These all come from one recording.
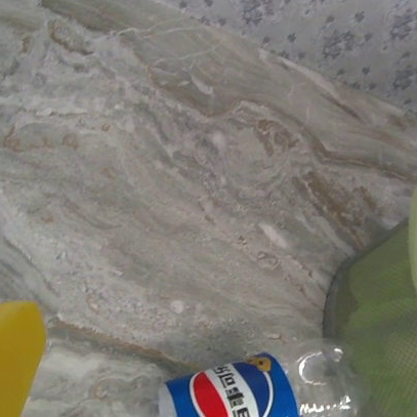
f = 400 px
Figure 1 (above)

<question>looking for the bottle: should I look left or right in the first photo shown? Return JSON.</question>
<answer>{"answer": "right"}</answer>
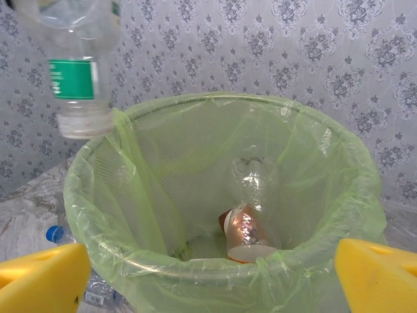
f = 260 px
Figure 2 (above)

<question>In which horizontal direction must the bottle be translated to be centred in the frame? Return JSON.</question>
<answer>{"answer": "right"}</answer>
